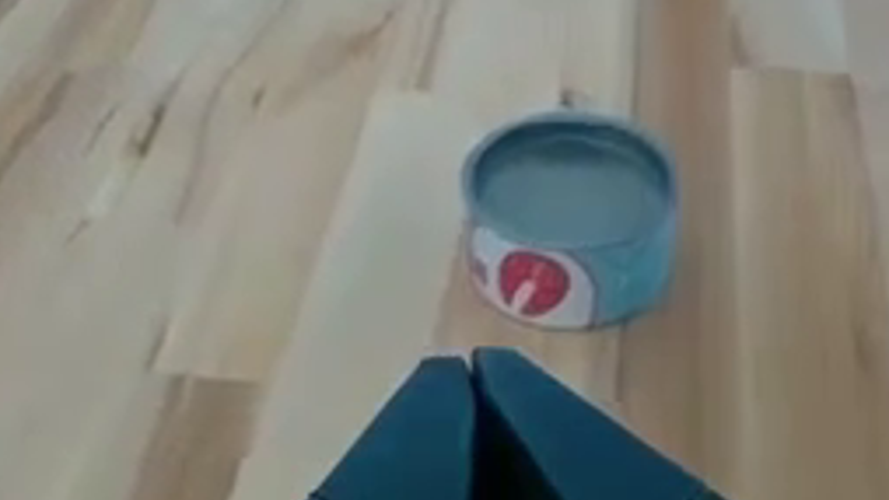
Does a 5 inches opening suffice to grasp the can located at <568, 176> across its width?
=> Yes
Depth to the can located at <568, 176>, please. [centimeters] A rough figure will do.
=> 35 centimeters
